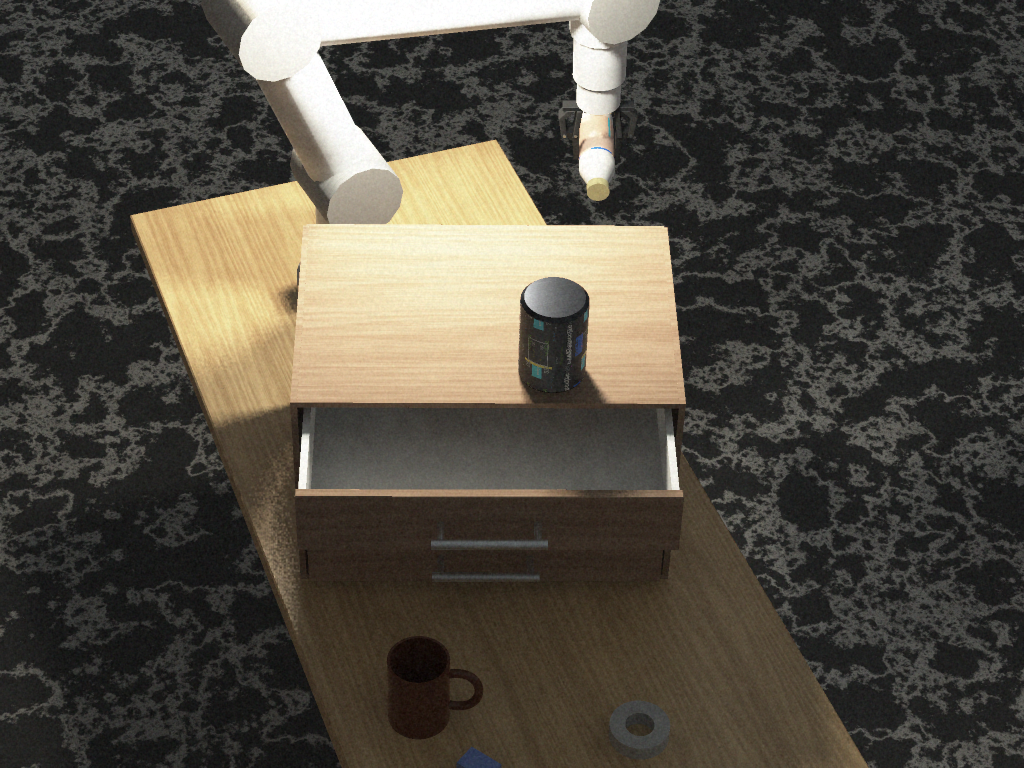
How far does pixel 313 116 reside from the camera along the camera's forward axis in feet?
9.185

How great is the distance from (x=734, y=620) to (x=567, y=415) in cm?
30.8

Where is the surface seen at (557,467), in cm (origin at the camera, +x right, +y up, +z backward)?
(5.0, -9.2, -256.7)

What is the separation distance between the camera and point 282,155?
4336 millimetres

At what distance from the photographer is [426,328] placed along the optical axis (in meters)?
2.596

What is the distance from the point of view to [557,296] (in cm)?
247.4

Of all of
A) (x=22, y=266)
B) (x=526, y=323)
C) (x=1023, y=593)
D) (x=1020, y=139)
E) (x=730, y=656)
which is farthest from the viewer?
(x=1020, y=139)

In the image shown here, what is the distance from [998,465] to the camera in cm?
378.3

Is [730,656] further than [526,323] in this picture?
Yes

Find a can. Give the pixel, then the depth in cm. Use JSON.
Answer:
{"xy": [553, 334], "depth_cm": 246.0}

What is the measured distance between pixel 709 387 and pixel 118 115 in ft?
4.275

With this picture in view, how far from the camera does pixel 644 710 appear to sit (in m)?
2.545

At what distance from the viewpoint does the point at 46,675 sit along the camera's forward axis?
342.0 centimetres

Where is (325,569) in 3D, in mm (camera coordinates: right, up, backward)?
(-215, -214, -2671)

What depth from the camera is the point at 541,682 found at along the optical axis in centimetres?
259.4

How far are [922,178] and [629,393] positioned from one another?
1.953m

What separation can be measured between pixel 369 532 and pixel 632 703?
0.357 meters
